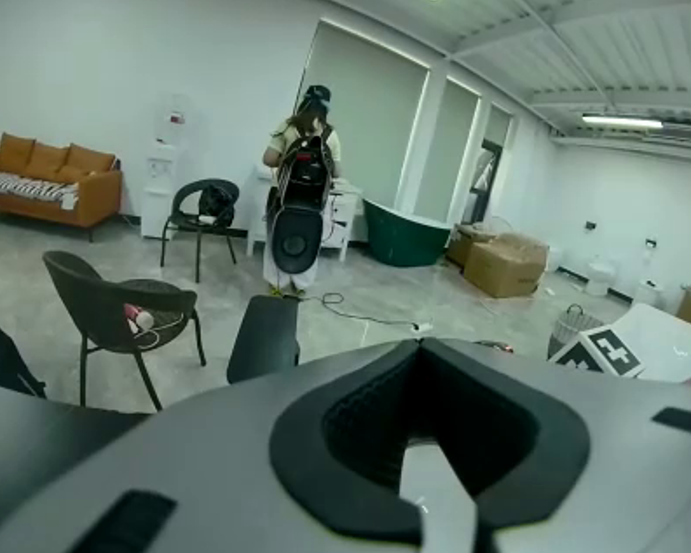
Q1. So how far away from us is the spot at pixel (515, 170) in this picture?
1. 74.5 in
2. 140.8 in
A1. 2

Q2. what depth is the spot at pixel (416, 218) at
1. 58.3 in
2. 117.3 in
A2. 2

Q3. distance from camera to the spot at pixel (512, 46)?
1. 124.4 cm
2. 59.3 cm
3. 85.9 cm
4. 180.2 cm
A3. 4

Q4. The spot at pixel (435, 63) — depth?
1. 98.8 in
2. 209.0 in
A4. 1

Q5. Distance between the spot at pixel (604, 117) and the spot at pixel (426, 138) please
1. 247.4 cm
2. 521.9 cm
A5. 1

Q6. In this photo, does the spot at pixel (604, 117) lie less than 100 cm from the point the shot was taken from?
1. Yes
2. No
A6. 2

